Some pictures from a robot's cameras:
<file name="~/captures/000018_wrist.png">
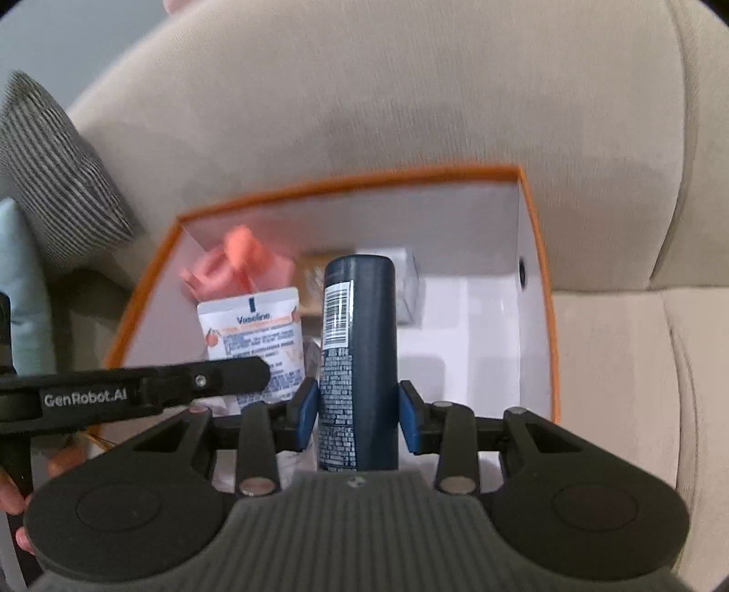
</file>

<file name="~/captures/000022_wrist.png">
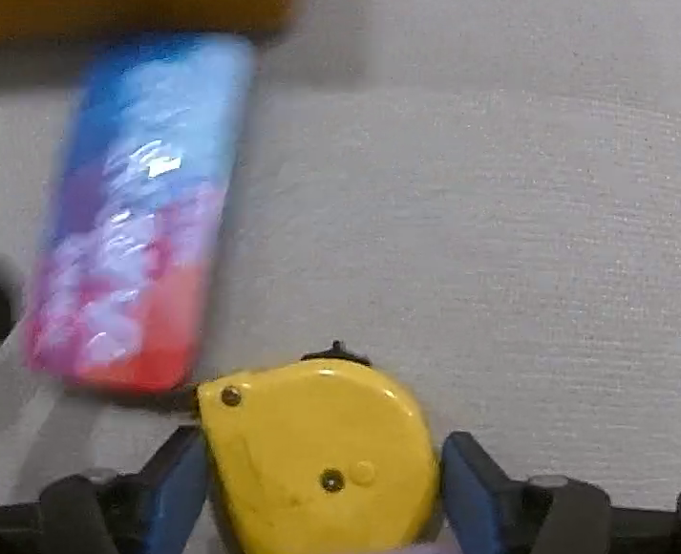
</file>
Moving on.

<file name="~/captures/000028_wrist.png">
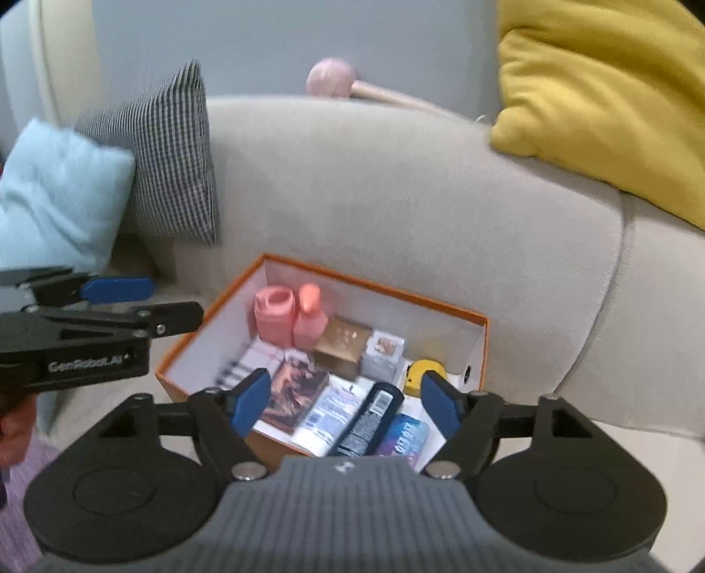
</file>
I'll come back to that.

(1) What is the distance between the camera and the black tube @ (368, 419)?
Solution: About 35.4 cm.
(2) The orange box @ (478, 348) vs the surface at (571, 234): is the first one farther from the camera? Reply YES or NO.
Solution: YES.
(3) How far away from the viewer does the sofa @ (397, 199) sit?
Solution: About 34.1 cm.
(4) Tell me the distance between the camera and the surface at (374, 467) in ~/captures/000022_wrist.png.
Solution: About 12.7 cm.
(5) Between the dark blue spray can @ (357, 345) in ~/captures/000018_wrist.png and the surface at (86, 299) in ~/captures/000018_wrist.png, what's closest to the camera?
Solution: The dark blue spray can @ (357, 345) in ~/captures/000018_wrist.png.
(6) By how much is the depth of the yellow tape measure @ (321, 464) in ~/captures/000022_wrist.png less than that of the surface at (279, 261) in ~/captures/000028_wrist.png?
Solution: 28.2 cm.
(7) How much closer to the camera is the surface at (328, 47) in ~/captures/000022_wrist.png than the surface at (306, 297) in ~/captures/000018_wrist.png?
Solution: 6.7 cm.
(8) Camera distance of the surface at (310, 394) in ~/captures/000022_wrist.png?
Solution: About 13.1 cm.
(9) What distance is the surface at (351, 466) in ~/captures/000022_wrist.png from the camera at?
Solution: About 12.7 cm.
